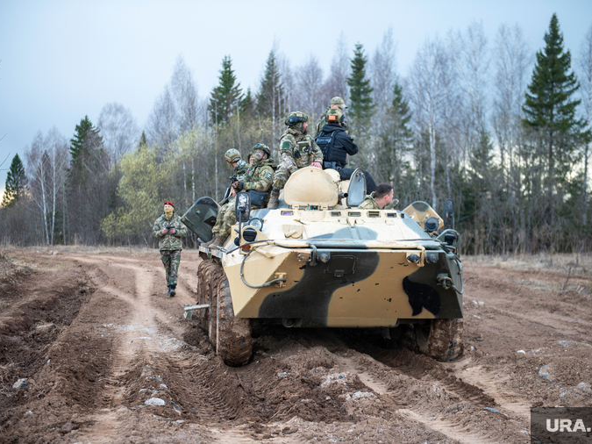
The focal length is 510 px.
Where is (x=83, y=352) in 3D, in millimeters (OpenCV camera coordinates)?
(-2428, 1490, 5812)

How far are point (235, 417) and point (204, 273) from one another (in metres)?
4.25

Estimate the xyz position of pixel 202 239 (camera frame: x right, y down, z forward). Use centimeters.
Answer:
(-164, 31, 886)

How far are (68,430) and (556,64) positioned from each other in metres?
29.8

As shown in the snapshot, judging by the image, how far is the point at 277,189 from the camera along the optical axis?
700 centimetres

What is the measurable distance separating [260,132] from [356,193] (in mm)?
23263

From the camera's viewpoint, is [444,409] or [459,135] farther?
[459,135]

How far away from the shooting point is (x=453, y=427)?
12.0ft

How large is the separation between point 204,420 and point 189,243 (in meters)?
25.3

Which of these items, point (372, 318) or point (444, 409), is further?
point (372, 318)

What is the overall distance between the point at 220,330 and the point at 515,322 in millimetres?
5132

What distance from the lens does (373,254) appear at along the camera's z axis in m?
4.70

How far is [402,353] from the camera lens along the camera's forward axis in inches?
236

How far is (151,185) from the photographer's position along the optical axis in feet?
102

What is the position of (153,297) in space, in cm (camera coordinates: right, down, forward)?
(-299, 159, 1066)

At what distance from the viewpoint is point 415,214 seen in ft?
21.3

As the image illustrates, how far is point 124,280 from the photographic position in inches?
522

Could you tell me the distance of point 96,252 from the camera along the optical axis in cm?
2287

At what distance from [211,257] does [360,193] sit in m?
2.84

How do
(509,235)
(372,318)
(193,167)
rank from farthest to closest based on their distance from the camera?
(193,167), (509,235), (372,318)

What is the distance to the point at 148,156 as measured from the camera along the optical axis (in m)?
31.8

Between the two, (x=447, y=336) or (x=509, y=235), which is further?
(x=509, y=235)

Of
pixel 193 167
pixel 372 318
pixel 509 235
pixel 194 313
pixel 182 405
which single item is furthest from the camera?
pixel 193 167
